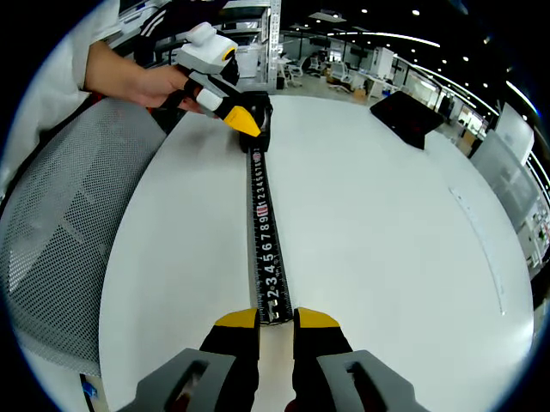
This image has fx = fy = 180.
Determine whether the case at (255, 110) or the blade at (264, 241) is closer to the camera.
The blade
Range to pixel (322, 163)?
Approximately 0.255 meters
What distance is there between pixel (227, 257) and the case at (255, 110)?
Approximately 0.196 meters
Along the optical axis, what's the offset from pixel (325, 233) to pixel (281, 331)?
Approximately -0.058 meters
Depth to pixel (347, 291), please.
Approximately 0.145 meters
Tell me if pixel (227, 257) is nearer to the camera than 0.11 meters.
No
